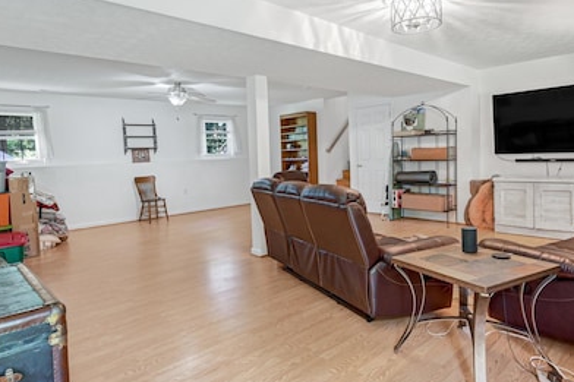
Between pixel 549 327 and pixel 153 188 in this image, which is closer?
pixel 549 327

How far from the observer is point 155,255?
4.90 meters

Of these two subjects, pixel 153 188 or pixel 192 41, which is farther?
pixel 153 188

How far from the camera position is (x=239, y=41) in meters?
3.12

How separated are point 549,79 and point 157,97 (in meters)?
6.28

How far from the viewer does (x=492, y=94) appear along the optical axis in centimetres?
568

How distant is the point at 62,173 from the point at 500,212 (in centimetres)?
691

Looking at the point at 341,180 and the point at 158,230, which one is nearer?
the point at 158,230

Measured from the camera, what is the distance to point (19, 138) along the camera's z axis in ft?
20.8

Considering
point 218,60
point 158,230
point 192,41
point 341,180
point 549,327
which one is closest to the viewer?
point 549,327

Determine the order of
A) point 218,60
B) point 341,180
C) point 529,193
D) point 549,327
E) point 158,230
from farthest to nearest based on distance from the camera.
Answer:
point 341,180
point 158,230
point 529,193
point 218,60
point 549,327

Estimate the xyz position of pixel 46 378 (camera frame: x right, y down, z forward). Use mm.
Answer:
(-960, 745, 1591)

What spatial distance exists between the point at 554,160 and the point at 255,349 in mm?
4816

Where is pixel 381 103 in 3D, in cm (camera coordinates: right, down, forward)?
(168, -157, 690)

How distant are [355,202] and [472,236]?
0.71 meters

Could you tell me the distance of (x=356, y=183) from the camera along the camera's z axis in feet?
24.2

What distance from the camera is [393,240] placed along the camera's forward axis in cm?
297

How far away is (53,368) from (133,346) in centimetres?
102

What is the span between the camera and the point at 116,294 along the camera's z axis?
11.6ft

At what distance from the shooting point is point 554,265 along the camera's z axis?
201 cm

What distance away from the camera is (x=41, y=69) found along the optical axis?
4833 millimetres

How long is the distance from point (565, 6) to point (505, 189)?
2.55m

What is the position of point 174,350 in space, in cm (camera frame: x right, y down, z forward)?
(-70, 100, 250)
